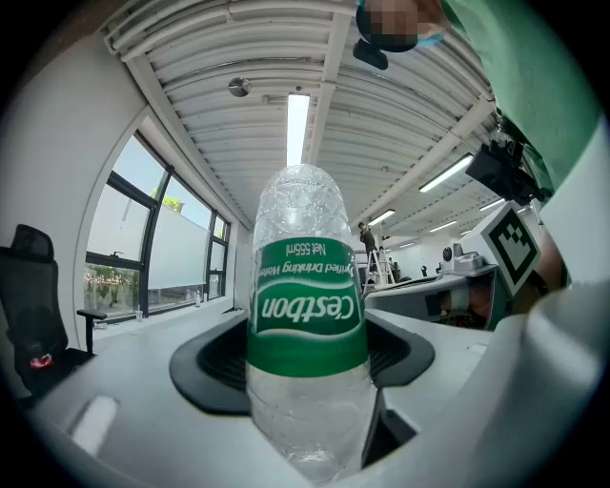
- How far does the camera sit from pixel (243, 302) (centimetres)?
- 364.4 cm
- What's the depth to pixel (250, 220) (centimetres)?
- 495.9 cm
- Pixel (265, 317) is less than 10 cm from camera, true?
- yes
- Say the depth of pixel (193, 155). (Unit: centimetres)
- 168.0 cm
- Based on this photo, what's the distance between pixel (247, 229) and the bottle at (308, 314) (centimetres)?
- 544.5 cm
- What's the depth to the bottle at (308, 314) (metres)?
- 0.067 m
